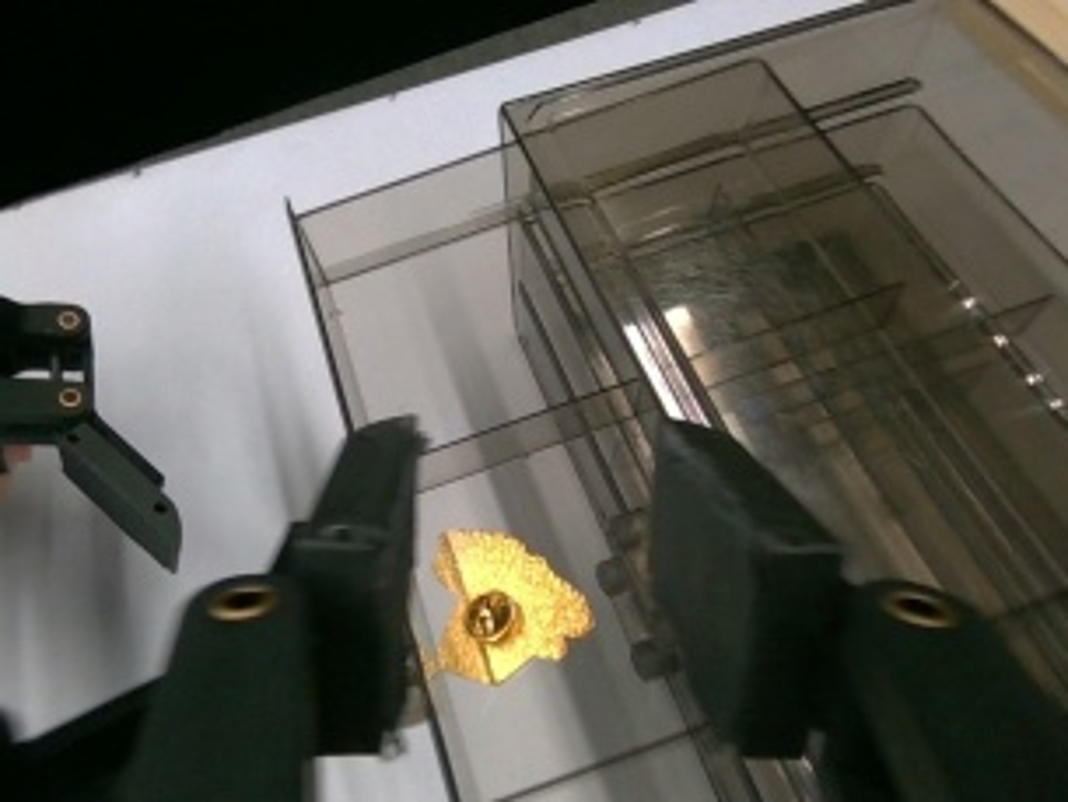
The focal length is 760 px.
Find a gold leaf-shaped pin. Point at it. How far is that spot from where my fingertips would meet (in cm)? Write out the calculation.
Where the fingertips would meet: at (517, 464), depth ≈ 11.2 cm
Gold leaf-shaped pin: at (523, 611), depth ≈ 16.5 cm
Ahead = object depth - fingertip depth = 16.5 - 11.2 = 5.3 cm
Right of the fingertips ≈ 0.5 cm
Down from the fingertips ≈ 3.5 cm
Distance = sqrt(ahead^2 + right^2 + down^2) = sqrt(5.3^2 + 0.5^2 + 3.5^2) = 6.4 cm
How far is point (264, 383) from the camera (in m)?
0.29
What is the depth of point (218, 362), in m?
0.30
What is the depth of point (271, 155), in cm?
35.5
